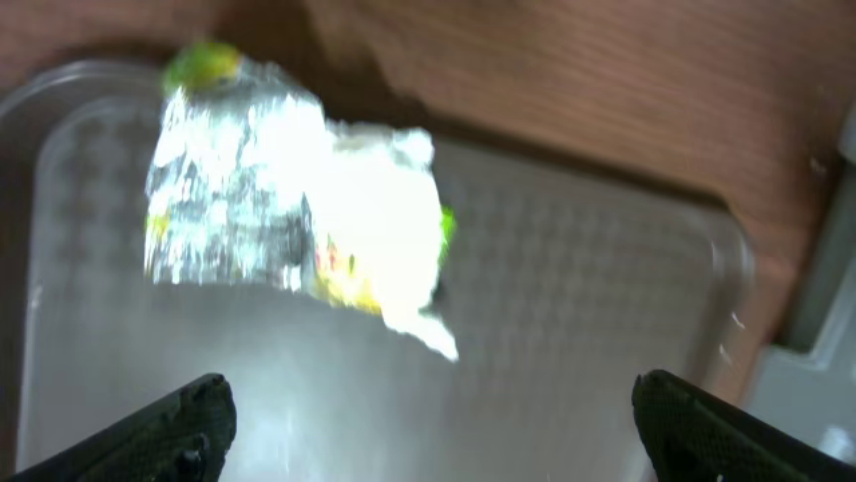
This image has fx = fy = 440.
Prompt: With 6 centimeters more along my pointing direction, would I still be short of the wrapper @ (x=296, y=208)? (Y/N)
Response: Y

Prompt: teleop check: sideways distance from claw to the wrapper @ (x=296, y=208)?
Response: Left by 5.4 centimeters

